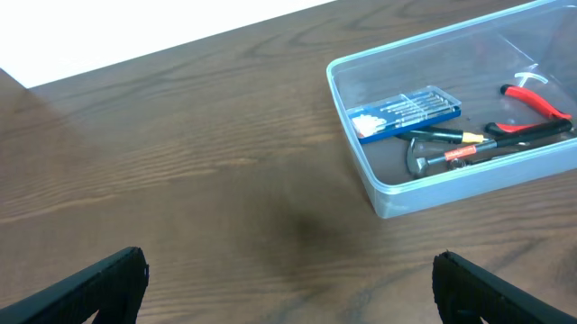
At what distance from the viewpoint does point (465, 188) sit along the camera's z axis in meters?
0.290

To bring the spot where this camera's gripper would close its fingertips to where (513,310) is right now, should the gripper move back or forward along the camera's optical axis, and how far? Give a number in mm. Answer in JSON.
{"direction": "back", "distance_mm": 33}

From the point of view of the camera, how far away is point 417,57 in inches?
14.23

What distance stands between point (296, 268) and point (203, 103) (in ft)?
1.060

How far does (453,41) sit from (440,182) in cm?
20.6

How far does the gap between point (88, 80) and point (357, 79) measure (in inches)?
22.80

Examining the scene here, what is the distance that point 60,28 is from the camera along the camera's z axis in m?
0.564

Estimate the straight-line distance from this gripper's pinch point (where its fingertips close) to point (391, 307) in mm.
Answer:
244

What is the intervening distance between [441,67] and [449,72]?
23mm

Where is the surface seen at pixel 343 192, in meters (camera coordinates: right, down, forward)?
(0.065, 0.037, 0.365)

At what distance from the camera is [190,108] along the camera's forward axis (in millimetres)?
505

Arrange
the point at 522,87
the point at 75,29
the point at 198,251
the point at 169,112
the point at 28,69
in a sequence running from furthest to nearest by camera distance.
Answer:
the point at 28,69, the point at 75,29, the point at 169,112, the point at 522,87, the point at 198,251

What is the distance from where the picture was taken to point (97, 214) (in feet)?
1.385

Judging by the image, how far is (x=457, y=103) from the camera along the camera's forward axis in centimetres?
35.5

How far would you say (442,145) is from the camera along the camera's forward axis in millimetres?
371

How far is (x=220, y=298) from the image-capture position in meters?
0.325

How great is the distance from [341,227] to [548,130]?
0.267m

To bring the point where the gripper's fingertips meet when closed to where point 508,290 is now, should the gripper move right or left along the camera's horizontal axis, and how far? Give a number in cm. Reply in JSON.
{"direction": "right", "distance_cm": 5.2}

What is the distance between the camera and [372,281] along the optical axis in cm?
30.4

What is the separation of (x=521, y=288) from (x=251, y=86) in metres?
0.445

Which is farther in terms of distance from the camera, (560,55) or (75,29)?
(75,29)

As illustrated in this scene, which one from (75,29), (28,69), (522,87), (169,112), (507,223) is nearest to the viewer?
(507,223)

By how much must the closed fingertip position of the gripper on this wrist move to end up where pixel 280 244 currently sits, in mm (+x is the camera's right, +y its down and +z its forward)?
(-11, 63, 250)

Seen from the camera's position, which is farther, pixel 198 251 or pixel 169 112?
pixel 169 112

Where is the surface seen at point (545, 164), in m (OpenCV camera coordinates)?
(0.242, 0.002, 0.275)

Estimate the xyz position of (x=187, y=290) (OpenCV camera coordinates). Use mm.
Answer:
(-120, 148, 337)

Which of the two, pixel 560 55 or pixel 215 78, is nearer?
pixel 560 55
